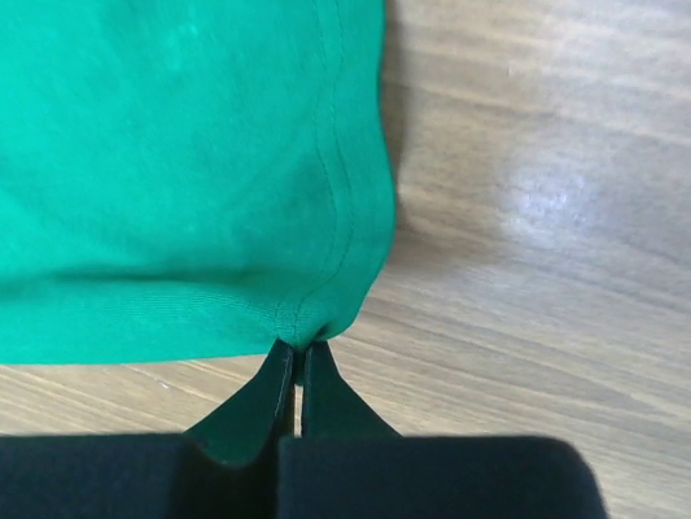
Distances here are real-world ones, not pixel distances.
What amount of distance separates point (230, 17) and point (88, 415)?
219mm

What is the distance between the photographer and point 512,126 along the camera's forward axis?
0.146 metres

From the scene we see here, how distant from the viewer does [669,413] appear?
17.7cm

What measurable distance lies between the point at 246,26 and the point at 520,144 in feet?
0.282

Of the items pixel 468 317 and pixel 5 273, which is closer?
pixel 468 317

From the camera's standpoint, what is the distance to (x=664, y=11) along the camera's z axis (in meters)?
0.126

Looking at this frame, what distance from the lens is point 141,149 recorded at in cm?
17.8

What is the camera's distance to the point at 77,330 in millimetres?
224

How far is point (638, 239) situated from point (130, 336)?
0.643ft

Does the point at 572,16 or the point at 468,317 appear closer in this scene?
the point at 572,16

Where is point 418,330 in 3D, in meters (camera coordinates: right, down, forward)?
(0.026, 0.026, 0.186)

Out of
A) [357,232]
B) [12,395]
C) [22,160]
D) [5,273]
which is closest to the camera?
[357,232]

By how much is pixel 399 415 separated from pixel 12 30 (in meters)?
0.199

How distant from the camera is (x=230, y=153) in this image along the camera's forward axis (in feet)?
0.562

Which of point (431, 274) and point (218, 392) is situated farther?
point (218, 392)

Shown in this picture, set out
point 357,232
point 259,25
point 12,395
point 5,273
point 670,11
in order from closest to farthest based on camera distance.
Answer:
point 670,11 < point 259,25 < point 357,232 < point 5,273 < point 12,395

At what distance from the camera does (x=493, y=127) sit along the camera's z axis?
14.7 centimetres

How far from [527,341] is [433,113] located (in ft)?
0.277

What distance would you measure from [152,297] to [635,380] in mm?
181

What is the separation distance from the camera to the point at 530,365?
18.2cm

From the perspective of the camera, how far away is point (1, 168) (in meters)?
0.198

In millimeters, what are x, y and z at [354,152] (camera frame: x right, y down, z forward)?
(3, -33, 159)

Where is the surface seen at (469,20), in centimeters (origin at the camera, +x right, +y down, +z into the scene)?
(3.3, -6.3, 13.6)
